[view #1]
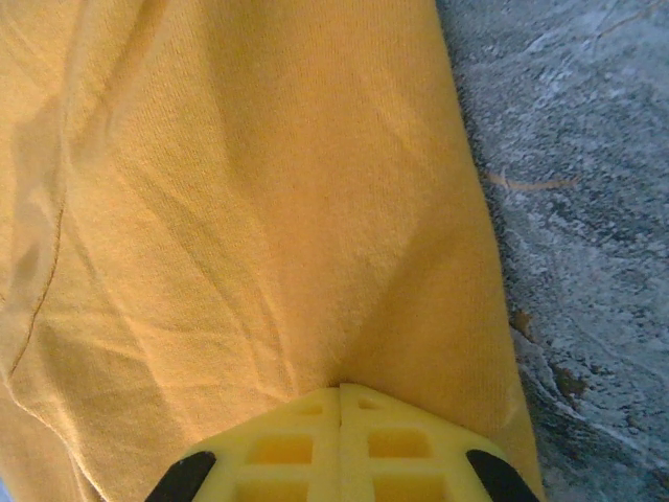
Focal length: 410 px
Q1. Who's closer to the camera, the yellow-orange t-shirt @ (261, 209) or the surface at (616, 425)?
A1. the surface at (616, 425)

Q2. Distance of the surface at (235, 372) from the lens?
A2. 10.5 cm

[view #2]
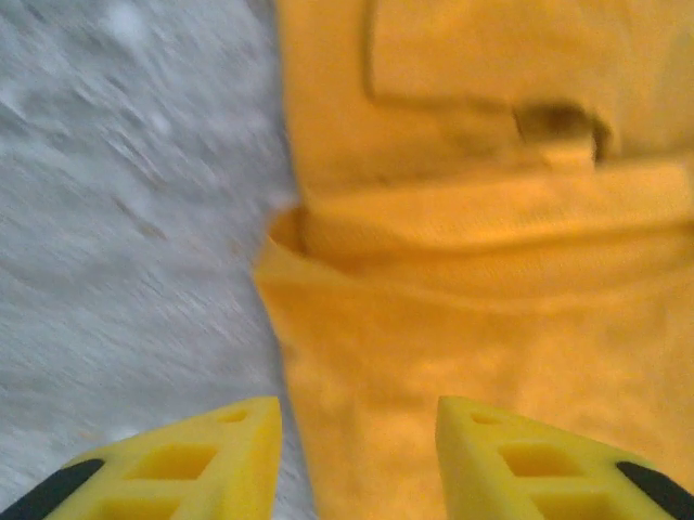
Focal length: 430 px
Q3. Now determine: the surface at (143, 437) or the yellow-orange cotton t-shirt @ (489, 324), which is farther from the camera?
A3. the yellow-orange cotton t-shirt @ (489, 324)

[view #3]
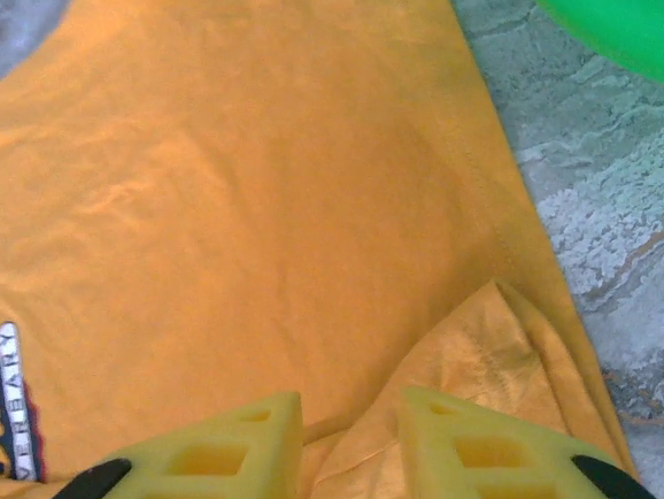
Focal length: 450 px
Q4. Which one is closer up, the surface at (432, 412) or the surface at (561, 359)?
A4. the surface at (432, 412)

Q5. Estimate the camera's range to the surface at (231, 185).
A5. 22.8 cm

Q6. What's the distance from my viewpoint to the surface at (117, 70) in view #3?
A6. 26.9 cm

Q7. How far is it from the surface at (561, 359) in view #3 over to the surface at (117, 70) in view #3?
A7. 27.9 cm

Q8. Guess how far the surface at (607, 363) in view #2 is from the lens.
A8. 18.7 cm

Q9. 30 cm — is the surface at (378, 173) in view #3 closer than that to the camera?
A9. yep

